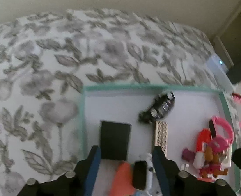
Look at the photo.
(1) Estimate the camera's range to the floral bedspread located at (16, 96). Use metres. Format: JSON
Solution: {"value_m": 0.204}
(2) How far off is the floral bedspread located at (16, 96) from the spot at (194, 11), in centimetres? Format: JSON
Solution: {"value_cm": 59.1}
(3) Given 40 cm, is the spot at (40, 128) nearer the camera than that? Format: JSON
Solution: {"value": true}
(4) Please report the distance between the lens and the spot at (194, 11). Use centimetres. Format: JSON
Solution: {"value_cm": 37.2}
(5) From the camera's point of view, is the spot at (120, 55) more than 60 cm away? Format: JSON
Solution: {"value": false}
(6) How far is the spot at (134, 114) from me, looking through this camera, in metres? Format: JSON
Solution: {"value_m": 0.216}
